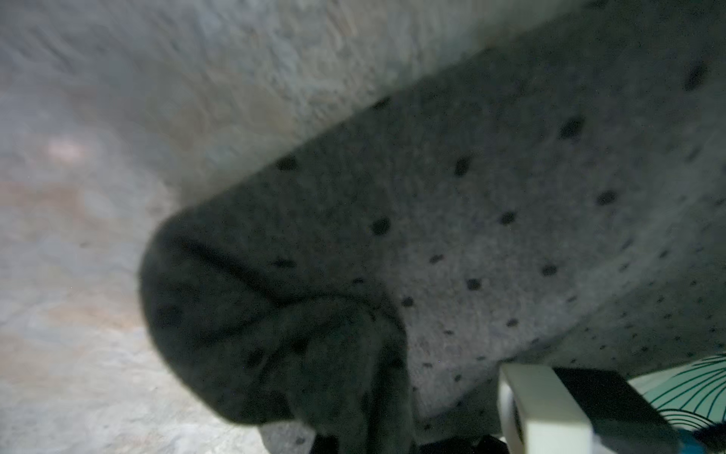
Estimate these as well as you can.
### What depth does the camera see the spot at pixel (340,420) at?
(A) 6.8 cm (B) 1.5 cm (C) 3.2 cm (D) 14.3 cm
A

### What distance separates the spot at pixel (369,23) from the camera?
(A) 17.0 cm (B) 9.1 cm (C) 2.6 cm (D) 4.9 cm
D

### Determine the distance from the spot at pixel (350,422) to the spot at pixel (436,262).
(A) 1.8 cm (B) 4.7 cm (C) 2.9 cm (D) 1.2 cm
B

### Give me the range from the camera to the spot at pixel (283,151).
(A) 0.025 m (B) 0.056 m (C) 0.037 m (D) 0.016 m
B

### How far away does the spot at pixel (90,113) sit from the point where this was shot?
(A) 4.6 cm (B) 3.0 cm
A

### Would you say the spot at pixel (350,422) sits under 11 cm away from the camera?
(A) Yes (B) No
A

